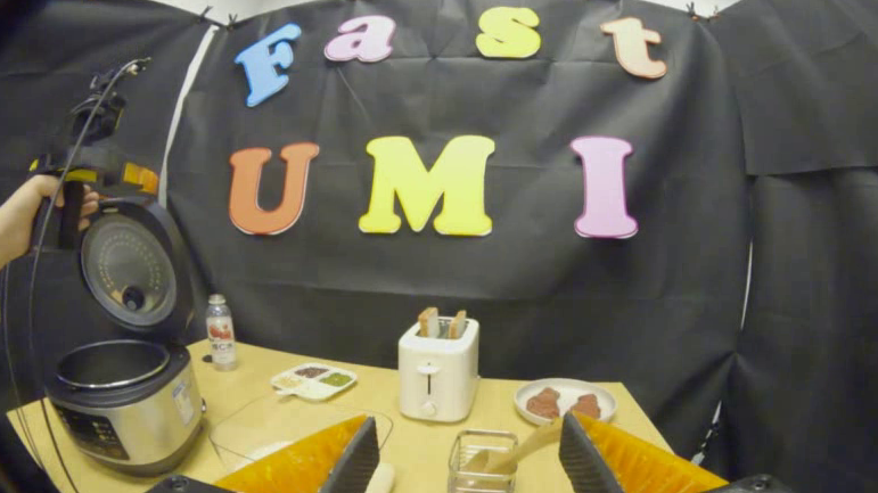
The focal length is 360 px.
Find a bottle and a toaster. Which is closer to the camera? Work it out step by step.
Bottle: pixel (218, 313), depth ~ 66.0 cm
Toaster: pixel (435, 359), depth ~ 57.3 cm
Compare the depths: 57.3 < 66.0
Closer: toaster
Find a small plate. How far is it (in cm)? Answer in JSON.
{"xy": [572, 387], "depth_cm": 72.5}
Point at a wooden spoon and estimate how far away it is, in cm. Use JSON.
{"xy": [491, 461], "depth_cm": 35.8}
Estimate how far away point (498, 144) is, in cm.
88.5
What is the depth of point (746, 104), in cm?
72.1
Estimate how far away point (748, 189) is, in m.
0.784
